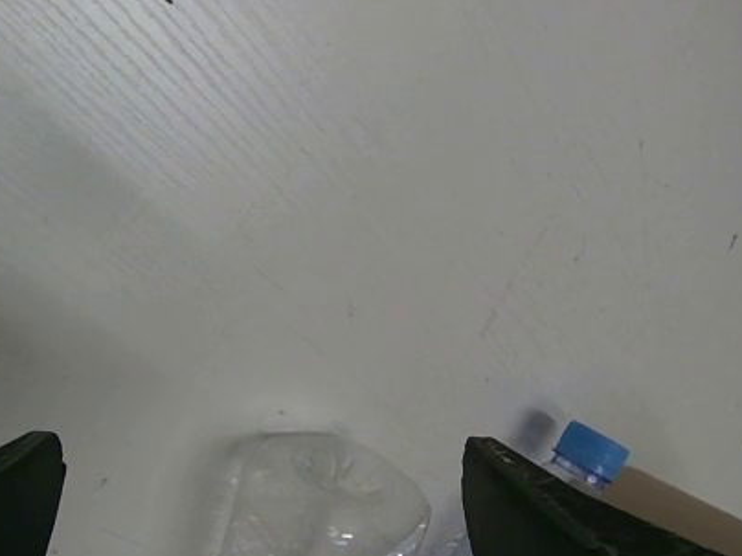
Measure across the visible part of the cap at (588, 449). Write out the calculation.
Real size ≈ 3.2 cm
Edge pixels: (563, 436), (623, 467)
Size in pixels = √((623 − 563)² + (467 − 436)²) = 68 px
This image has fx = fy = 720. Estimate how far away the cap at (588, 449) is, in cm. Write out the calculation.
Distance = focal length × real size / size in pixels = 720 × 3.2 / 68 = 33.9 cm
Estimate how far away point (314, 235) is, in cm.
26.4
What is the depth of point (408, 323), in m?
0.306
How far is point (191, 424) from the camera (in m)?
0.269
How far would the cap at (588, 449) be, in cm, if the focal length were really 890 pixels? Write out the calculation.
Distance = focal length × real size / size in pixels = 890 × 3.2 / 68 = 41.9 cm
